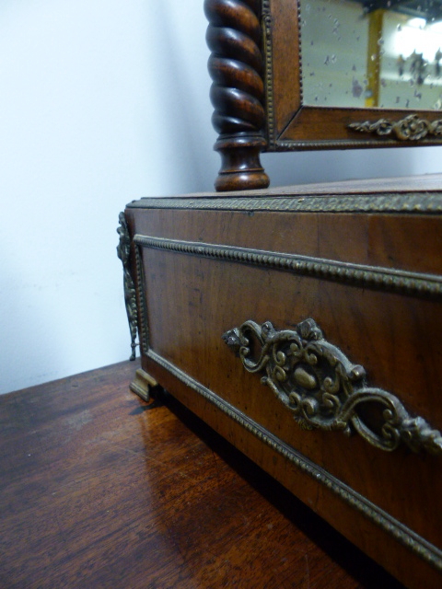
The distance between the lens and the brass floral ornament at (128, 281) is 22.0 inches.
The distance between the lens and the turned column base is 20.8 inches.
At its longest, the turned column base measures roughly 1.8 inches.
